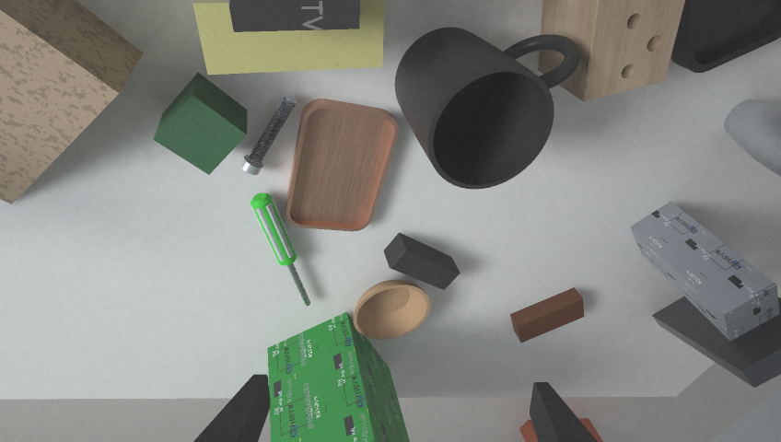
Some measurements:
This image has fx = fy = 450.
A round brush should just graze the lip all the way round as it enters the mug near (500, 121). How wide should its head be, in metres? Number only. 0.075
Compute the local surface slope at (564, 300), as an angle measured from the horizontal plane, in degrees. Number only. 89
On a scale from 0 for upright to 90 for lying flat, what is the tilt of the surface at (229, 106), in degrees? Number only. 0
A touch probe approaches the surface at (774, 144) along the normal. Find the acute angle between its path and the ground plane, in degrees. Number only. 3
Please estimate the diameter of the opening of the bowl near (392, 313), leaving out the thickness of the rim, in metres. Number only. 0.074
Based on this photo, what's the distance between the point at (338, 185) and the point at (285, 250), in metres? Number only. 0.073
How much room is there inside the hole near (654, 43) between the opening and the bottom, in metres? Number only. 0.007
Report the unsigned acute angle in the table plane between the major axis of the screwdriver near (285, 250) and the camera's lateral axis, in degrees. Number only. 80
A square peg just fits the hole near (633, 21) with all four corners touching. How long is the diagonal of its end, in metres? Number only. 0.009
